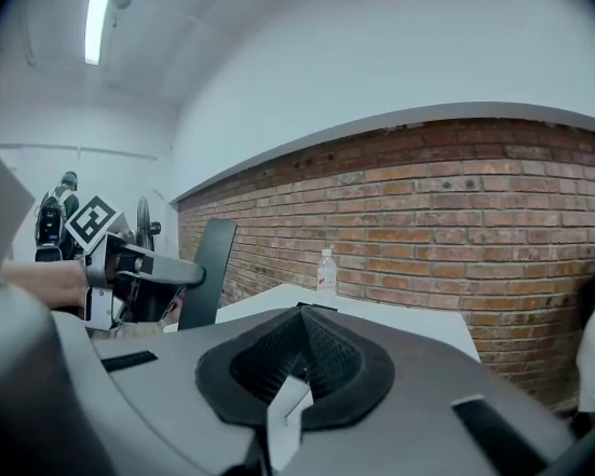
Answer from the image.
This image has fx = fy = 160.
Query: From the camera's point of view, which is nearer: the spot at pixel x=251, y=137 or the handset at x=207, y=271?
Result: The handset at x=207, y=271, I think.
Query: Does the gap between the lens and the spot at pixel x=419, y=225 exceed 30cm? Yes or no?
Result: Yes.
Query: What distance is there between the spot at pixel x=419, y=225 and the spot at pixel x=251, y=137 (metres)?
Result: About 0.921m.
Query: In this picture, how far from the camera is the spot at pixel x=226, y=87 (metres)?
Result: Roughly 1.015m from the viewpoint.
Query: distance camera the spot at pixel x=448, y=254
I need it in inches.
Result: Depth: 17.3in.
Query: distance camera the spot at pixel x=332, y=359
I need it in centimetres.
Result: It's about 7.0cm away.
